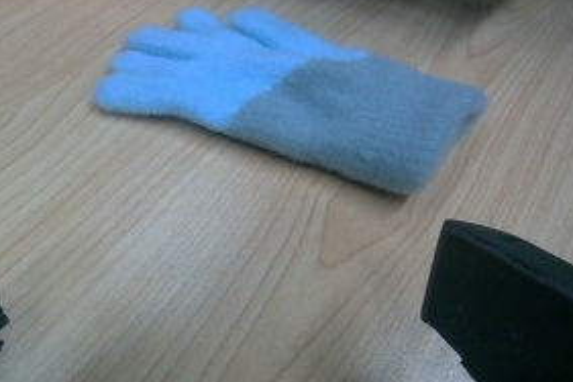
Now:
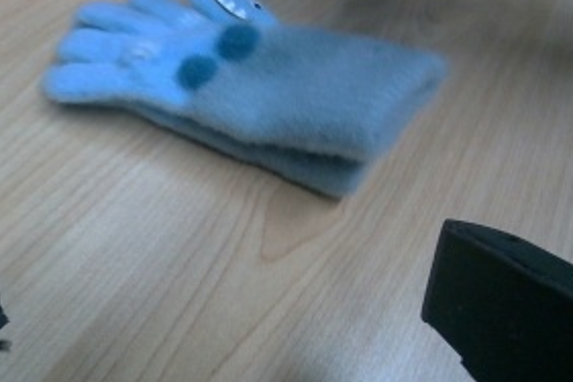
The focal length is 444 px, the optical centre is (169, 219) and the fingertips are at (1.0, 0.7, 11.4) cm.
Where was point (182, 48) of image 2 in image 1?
[229, 68]
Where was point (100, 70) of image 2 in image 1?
[149, 88]
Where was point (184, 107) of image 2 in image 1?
[232, 122]
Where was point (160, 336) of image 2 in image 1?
[215, 344]
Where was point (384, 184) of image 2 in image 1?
[456, 183]
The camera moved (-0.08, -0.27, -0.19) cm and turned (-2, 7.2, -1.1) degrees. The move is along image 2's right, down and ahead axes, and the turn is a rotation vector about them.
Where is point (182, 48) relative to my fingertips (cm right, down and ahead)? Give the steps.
Same point in image 1: (229, 68)
Lens distortion: small
Without the rotation = (229, 68) rotated by (2, -7.2, 1.1) degrees = (176, 53)
Parallax in x = 176 - 182 = -6 px, too small to triangulate
Depth by eye ~ 16.2 cm
Right of the camera = (x - centre x) * depth / focal length = (182 - 169) * 16.2 / 444 = 0.5 cm
Down from the camera = (y - centre y) * depth / focal length = (48 - 219) * 16.2 / 444 = -6.2 cm
From the fingertips = (right, down, depth) - fingertips = (0.5, -6.2, 16.2) - (1.0, 0.7, 11.4) = (-0.5, -6.9, 4.8) cm
If I closed now, would that point be between the fingertips? no
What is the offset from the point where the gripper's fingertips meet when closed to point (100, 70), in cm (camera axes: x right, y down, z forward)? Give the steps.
Same point in image 1: (149, 88)
Lens distortion: small
Without the rotation = (149, 88) rotated by (2, -7.2, 1.1) degrees = (95, 68)
Parallax in x = 95 - 100 = -5 px, too small to triangulate
Depth by eye ~ 16.1 cm
Right of the camera = (x - centre x) * depth / focal length = (100 - 169) * 16.1 / 444 = -2.5 cm
Down from the camera = (y - centre y) * depth / focal length = (70 - 219) * 16.1 / 444 = -5.4 cm
From the fingertips = (right, down, depth) - fingertips = (-2.5, -5.4, 16.1) - (1.0, 0.7, 11.4) = (-3.5, -6.1, 4.7) cm
If I closed now, would that point be between the fingertips? no
